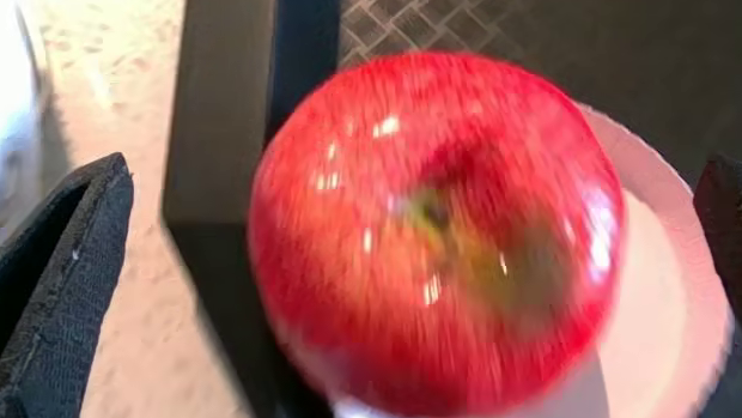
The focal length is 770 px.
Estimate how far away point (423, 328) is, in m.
0.142
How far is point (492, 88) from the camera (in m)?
0.152
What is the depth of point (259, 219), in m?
0.155
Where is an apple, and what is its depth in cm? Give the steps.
Pixel: (433, 226)
Endpoints: (247, 227), (623, 244)
Size in pixels = √((623 - 247)² + (244 - 227)²) = 376 px
Physical size ≈ 7.4 cm
Distance = focal length · physical size / size in pixels = 770 · 7.4 / 376 = 15.2 cm
